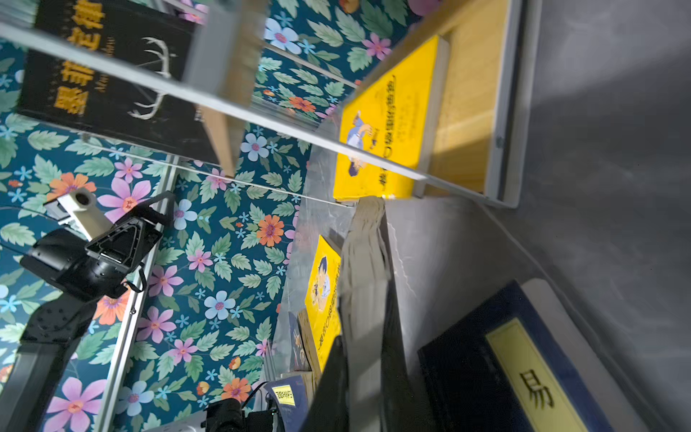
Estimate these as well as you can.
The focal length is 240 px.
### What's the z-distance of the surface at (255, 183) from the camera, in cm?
84.4 cm

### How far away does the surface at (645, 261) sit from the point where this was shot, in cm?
12.6 cm

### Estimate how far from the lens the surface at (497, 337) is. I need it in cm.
16.0 cm

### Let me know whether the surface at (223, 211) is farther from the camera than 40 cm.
Yes

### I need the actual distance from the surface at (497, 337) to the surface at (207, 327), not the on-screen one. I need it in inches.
35.7 in

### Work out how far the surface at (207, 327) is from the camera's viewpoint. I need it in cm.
78.7 cm

